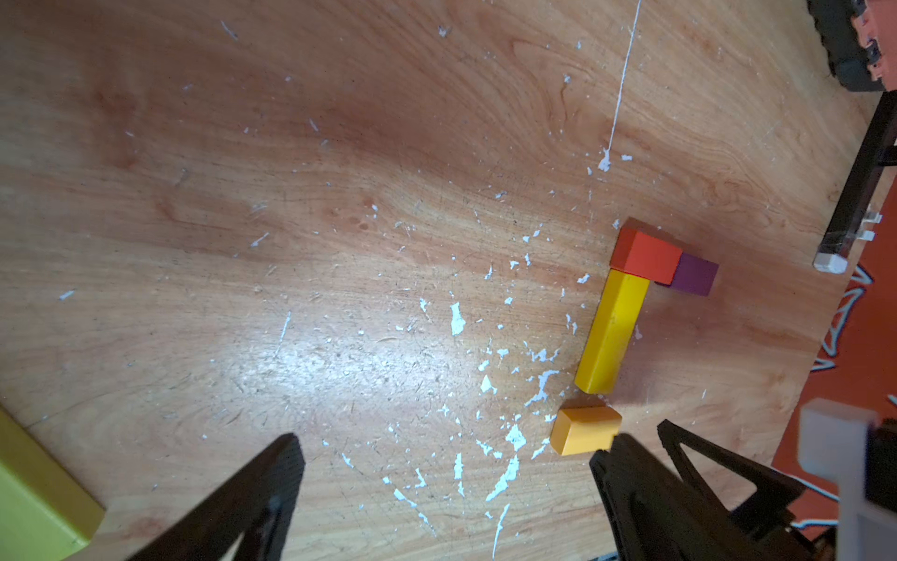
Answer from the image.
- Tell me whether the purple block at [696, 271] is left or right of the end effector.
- Confirmed: right.
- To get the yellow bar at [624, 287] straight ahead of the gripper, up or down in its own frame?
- To aim directly at the yellow bar at [624, 287], the end effector must shift, in its own frame, down.
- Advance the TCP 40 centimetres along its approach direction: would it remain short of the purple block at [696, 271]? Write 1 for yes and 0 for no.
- 0
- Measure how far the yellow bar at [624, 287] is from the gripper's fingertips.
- That's about 7.4 inches.
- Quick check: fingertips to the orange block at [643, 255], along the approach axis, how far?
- Something like 5.8 inches.
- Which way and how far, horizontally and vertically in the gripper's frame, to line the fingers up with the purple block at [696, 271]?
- Shift 7.9 inches to the right and 1.2 inches down.
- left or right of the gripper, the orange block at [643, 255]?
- right
